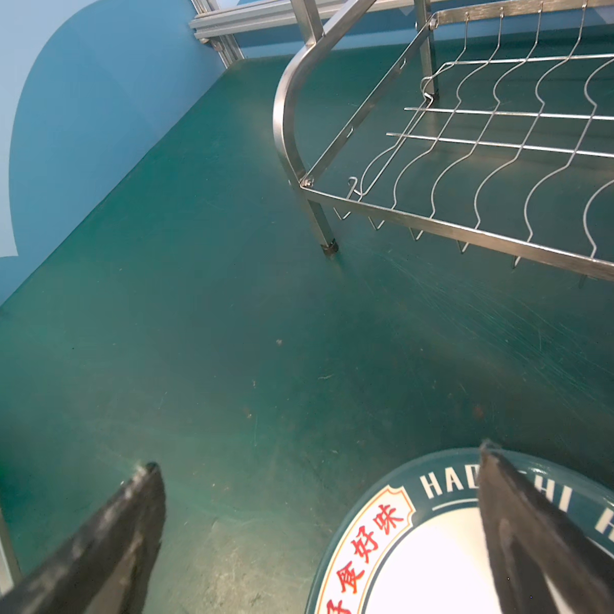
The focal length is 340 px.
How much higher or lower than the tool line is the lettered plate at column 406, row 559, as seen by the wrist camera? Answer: Down 0.133m.
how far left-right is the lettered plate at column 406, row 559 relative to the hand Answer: Right 0.055m.
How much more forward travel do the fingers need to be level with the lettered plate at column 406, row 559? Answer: 0.052m.
